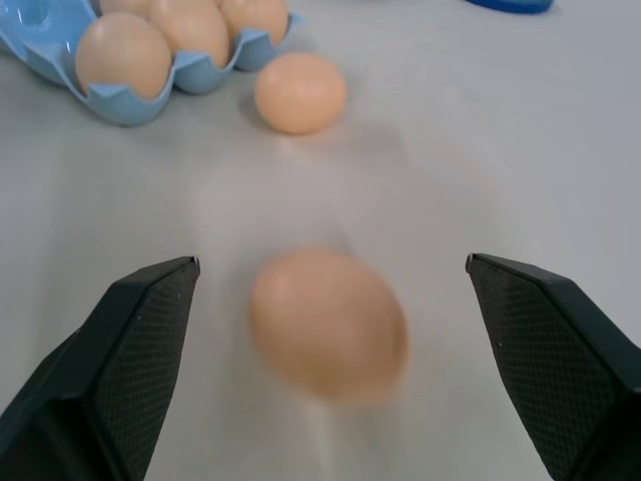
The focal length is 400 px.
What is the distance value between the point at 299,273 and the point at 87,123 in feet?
0.497

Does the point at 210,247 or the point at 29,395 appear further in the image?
the point at 210,247

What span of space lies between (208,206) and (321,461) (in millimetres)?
109

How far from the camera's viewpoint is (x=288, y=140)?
20.8cm

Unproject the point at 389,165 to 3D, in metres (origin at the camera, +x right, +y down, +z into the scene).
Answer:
(0.038, -0.037, 0.200)

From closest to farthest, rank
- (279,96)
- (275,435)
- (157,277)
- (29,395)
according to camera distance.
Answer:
(29,395), (157,277), (275,435), (279,96)

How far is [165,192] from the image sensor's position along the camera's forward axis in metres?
0.174

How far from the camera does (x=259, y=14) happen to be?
22.0 centimetres

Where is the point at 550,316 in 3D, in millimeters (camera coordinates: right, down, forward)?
(42, 14, 70)

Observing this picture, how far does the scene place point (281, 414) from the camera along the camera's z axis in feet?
0.360

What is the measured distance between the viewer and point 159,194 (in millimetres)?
173

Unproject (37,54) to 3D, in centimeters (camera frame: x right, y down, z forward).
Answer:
(-13.3, -8.8, 18.7)

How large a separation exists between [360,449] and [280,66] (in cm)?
16.4

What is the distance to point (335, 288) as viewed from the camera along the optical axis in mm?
127

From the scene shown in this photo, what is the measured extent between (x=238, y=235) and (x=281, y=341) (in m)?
0.055

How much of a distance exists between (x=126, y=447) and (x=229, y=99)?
202 mm

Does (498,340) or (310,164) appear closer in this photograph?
(498,340)

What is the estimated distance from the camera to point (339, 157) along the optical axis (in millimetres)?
202

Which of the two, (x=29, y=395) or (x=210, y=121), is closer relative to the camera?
(x=29, y=395)

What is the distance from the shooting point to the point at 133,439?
0.065 meters

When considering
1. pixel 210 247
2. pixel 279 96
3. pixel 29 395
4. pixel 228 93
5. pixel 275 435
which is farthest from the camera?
pixel 228 93

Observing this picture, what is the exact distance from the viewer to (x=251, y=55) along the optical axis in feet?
0.749

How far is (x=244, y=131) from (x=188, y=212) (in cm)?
6.6
